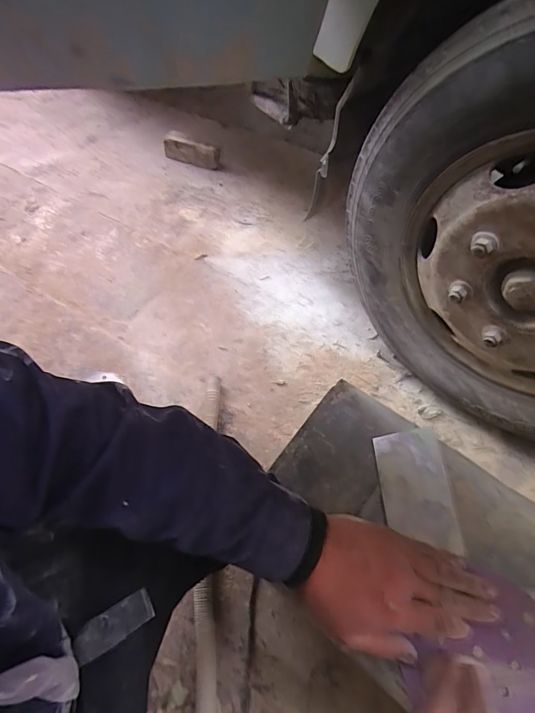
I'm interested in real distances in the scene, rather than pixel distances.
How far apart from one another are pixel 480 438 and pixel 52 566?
2.617ft

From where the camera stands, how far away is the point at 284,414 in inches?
35.17

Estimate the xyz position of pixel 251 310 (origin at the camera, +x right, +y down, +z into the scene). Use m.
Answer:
(-0.042, -0.122, 1.050)

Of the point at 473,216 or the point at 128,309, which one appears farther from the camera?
the point at 128,309

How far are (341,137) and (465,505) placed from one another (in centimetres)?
68.3

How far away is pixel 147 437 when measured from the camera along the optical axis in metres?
0.31

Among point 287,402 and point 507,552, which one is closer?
point 507,552

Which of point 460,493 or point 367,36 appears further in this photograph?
point 367,36

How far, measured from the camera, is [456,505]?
0.43 m

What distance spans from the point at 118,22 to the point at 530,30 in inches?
22.35

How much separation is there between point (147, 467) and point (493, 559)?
1.184ft

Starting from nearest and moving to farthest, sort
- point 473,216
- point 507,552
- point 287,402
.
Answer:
point 507,552 < point 473,216 < point 287,402

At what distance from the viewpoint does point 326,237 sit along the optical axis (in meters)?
1.30

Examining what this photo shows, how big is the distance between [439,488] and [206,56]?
25.79 inches

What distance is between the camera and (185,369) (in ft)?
3.18

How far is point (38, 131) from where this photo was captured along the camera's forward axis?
5.877ft

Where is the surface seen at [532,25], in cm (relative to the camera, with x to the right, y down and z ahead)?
(29.1, -36.4, 43.4)

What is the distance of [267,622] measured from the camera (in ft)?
2.28

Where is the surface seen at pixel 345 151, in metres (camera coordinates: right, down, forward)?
(0.158, -0.418, 0.804)

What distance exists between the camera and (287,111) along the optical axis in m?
0.90

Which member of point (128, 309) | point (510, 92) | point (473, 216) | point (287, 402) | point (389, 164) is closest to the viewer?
point (510, 92)

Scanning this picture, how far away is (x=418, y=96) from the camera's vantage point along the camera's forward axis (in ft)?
1.83

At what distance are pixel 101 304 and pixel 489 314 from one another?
0.94 metres
